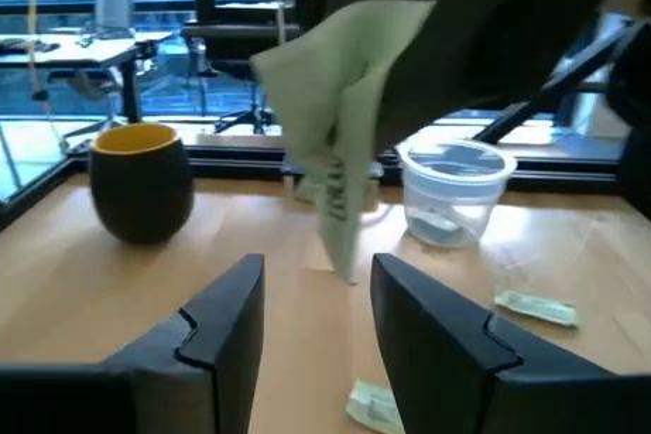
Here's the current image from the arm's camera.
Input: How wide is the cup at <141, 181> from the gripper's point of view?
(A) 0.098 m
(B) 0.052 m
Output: (A) 0.098 m
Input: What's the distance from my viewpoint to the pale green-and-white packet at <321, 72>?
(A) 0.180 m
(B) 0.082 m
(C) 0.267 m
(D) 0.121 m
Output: (B) 0.082 m
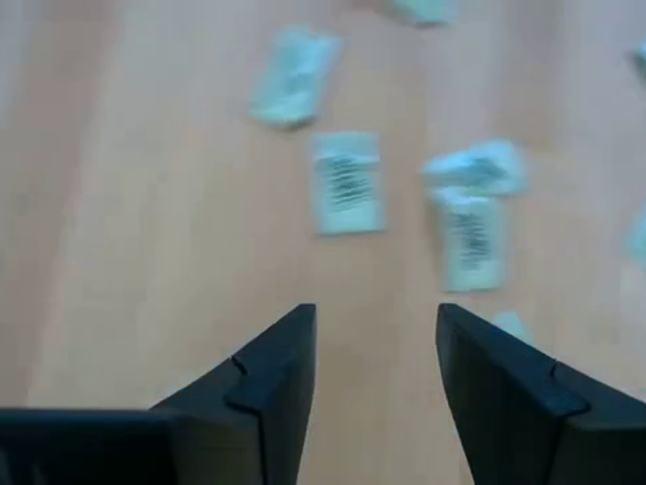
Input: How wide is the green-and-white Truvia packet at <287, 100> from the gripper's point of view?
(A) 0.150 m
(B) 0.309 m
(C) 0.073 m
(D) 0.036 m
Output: (D) 0.036 m
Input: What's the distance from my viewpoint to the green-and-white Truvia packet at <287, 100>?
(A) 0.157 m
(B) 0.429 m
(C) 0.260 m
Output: (C) 0.260 m
